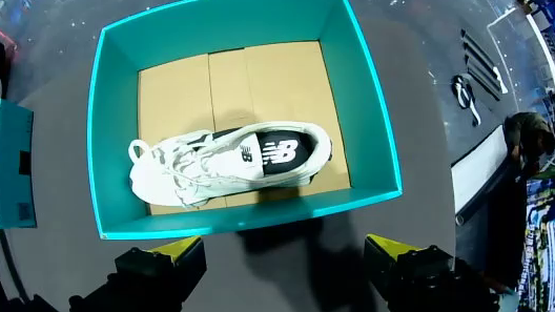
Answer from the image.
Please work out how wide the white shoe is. 7.9 cm
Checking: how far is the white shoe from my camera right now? 25.9 cm
